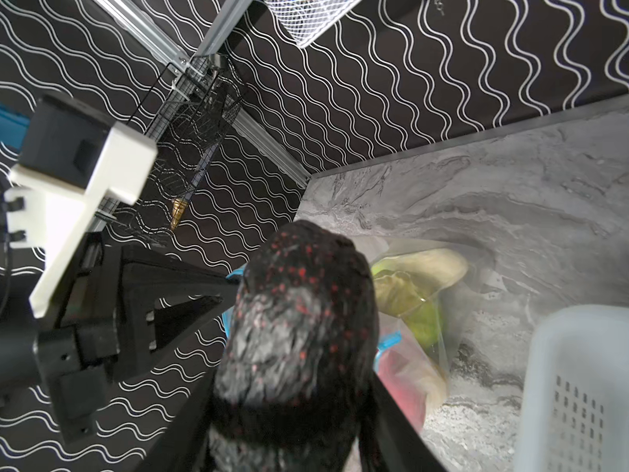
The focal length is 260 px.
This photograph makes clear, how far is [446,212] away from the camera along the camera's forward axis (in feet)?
1.452

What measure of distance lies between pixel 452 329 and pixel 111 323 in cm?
37.2

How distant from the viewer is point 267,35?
479 mm

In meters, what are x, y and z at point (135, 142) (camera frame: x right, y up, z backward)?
(-0.080, 0.039, -0.108)

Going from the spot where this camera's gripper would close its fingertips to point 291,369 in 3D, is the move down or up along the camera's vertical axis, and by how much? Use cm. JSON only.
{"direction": "up", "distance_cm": 2.0}

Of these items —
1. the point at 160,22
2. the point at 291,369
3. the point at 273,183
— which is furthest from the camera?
the point at 273,183

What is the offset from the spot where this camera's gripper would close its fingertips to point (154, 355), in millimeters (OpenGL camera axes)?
(-91, -23, -65)

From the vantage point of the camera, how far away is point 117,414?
1.682 ft

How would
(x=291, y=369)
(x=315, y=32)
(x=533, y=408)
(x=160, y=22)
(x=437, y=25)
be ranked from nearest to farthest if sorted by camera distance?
(x=291, y=369) < (x=533, y=408) < (x=315, y=32) < (x=437, y=25) < (x=160, y=22)

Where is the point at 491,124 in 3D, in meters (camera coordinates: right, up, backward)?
(0.297, 0.179, -0.481)

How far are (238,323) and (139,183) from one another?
9.0 centimetres

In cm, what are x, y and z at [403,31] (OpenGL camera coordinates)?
(13.1, 28.6, -40.3)

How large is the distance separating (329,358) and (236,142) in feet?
2.355

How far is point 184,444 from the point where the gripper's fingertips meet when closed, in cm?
4.5

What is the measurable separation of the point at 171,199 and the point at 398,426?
634 millimetres

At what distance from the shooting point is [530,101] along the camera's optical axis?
0.429 metres

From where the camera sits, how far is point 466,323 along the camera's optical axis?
0.355 m

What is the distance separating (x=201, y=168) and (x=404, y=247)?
0.428m

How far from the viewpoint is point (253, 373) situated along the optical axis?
0.061 metres

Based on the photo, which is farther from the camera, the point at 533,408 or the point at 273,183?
the point at 273,183

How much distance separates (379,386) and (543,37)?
47.8 centimetres

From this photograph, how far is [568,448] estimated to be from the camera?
210 millimetres

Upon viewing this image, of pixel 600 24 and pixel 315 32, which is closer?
pixel 315 32

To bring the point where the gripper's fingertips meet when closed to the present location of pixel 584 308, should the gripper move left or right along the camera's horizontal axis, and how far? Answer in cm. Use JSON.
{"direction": "right", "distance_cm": 20.4}

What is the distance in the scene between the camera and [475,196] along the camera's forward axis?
1.389 ft

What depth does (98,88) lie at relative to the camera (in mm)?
485

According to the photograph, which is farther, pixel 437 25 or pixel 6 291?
pixel 437 25
